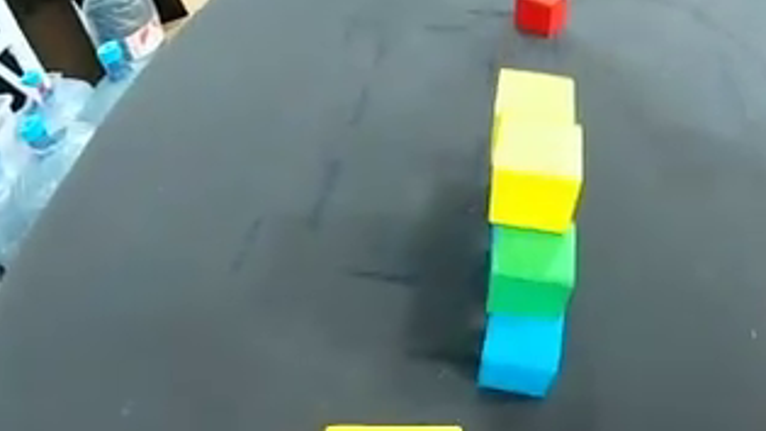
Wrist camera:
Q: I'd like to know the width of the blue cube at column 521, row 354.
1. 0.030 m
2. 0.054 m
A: 1
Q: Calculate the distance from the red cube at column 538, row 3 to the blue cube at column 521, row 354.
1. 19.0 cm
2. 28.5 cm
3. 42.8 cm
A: 2
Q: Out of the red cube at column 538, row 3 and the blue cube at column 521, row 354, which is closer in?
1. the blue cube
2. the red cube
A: 1
